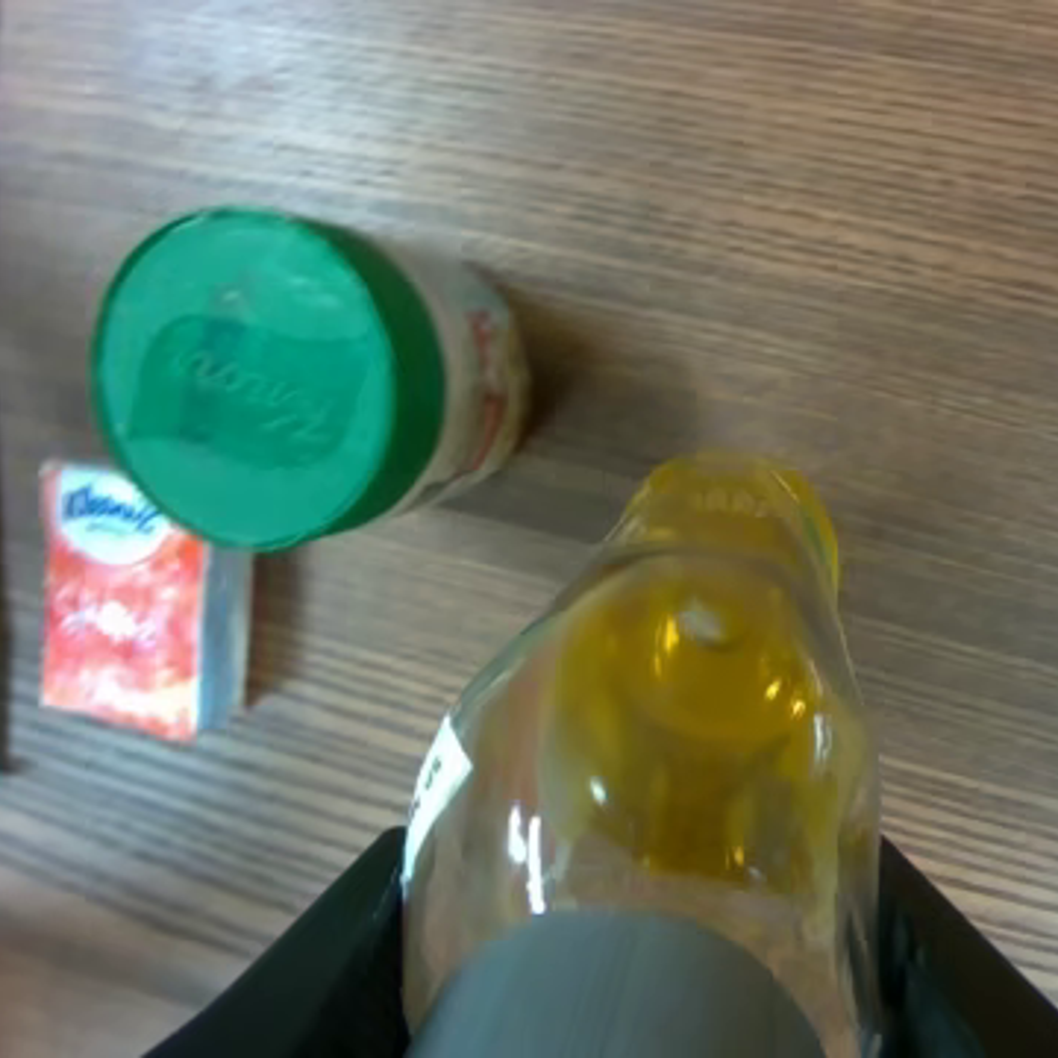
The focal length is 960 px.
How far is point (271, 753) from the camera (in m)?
0.293
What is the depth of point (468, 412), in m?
0.208
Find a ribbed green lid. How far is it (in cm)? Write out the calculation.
Location: (268, 354)
Endpoints: (95, 356), (441, 406)
Span in the image = sqrt((441 - 95)^2 + (406 - 356)^2) = 350 px
True span: about 6.9 cm
Distance from the camera = focal length * true span / span in the image = 960 * 6.9 / 350 = 18.9 cm
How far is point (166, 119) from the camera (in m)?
0.265
